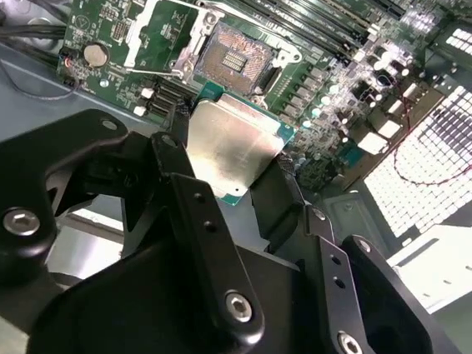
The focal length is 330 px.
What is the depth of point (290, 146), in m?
0.344
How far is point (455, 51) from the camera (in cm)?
25.7
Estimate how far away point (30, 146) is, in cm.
8.1
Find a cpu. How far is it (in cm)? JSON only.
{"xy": [229, 153], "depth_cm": 14.8}
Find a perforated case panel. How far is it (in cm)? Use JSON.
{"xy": [431, 158], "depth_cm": 26.5}
